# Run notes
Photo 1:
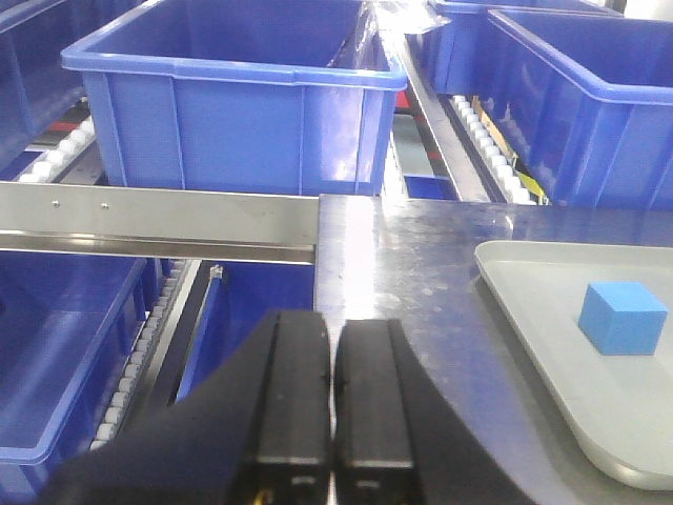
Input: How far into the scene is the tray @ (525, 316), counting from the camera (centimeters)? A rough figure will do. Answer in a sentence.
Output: Measured from the camera, the tray @ (525, 316) is 37 cm away.
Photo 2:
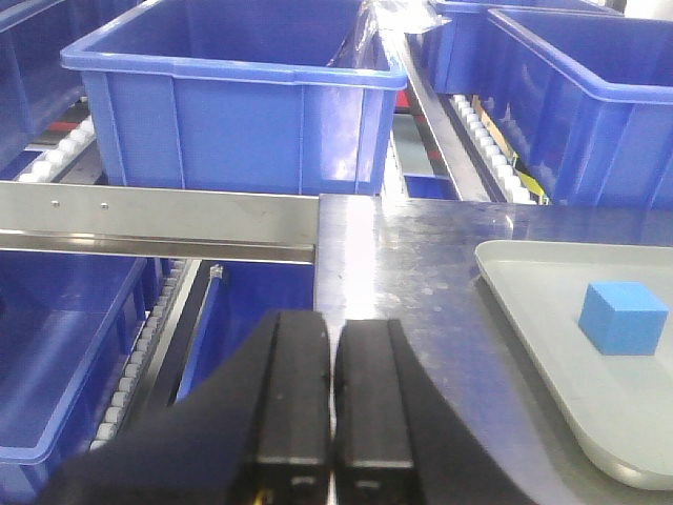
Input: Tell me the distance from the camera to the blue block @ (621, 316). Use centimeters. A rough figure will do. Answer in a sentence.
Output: The camera depth at the blue block @ (621, 316) is 32 cm.
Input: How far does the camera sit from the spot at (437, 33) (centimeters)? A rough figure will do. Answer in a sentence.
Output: From where the picture was taken, the spot at (437, 33) is about 101 cm away.
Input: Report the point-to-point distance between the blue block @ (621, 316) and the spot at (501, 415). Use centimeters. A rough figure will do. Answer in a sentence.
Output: The distance separating the blue block @ (621, 316) and the spot at (501, 415) is roughly 10 cm.
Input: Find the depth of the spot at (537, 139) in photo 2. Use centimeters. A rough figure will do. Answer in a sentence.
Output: The spot at (537, 139) in photo 2 is at a depth of 71 cm.
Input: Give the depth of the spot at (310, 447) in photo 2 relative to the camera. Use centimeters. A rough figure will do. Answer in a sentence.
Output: The z-distance from the camera to the spot at (310, 447) in photo 2 is 8 cm.
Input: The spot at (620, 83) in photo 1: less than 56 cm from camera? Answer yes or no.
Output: no
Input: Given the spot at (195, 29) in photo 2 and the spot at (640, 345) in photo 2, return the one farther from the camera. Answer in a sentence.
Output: Of the spot at (195, 29) in photo 2 and the spot at (640, 345) in photo 2, the camera is farther from the spot at (195, 29) in photo 2.
